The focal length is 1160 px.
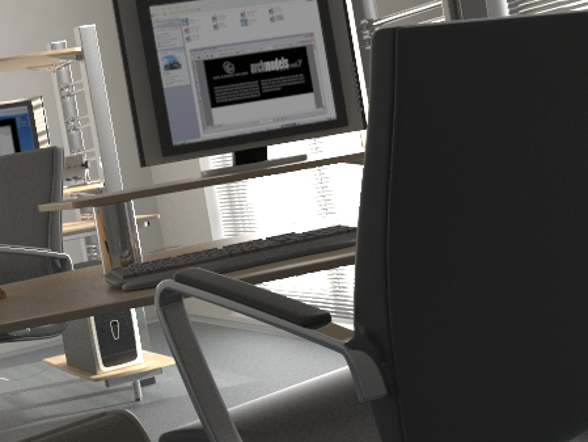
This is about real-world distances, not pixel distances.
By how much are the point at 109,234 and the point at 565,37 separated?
1.18m

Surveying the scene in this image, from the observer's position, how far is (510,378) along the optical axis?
1.49 m

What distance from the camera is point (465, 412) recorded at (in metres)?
1.43

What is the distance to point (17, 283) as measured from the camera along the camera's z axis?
2.55m

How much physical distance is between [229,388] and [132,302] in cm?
288

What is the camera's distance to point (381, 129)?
1.31 meters

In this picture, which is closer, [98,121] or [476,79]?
[476,79]

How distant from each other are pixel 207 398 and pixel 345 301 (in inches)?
144

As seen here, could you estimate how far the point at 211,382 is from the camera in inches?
64.6

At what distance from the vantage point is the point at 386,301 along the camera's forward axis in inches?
53.4

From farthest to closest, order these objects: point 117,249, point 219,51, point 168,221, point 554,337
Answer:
point 168,221 > point 219,51 > point 117,249 > point 554,337

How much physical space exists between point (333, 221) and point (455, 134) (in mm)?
1413

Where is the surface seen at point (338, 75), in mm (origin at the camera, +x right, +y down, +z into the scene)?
(101, -329, 2618)

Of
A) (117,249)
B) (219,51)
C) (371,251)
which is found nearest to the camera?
(371,251)

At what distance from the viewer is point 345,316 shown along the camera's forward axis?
17.4 ft

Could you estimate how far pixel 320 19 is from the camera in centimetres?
261

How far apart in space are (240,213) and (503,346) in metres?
4.70

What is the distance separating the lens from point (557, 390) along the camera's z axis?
61.0 inches

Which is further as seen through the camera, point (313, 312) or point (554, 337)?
point (554, 337)

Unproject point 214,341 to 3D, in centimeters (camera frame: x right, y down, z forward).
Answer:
(-40, 60, 594)

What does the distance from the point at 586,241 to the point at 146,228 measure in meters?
5.63

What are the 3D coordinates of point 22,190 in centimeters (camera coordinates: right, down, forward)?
(-88, -10, 387)

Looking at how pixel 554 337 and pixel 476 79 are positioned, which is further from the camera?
pixel 554 337
